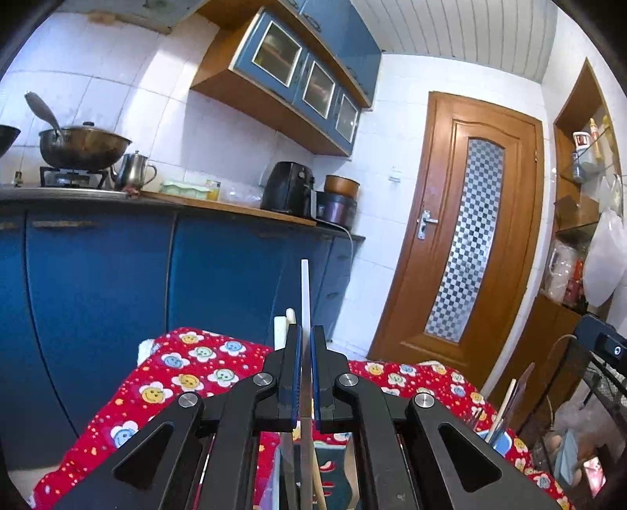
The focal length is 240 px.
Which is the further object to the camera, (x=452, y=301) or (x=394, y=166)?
(x=394, y=166)

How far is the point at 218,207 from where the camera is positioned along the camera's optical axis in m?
0.575

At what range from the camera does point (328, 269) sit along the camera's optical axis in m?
1.293

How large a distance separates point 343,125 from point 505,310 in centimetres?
153.5

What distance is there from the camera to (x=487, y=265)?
1144 mm

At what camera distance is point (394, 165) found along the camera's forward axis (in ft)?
4.626

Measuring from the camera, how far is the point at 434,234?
129.9 cm

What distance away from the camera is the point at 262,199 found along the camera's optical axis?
1.224 metres

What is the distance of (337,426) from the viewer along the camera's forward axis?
6.7cm

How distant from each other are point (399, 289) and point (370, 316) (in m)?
0.273

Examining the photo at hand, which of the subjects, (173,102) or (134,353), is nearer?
(134,353)

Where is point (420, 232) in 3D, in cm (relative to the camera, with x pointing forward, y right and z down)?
(134.2, 67.8, -21.9)

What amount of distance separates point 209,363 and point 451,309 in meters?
1.405

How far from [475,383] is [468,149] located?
149.2 cm

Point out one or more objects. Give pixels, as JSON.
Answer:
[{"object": "upright white chopstick", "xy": [305, 290]}]

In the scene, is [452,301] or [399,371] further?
[452,301]

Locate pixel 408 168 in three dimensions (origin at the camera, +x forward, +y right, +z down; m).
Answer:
(1.363, 0.639, -0.638)

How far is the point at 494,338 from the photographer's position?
1.115 meters
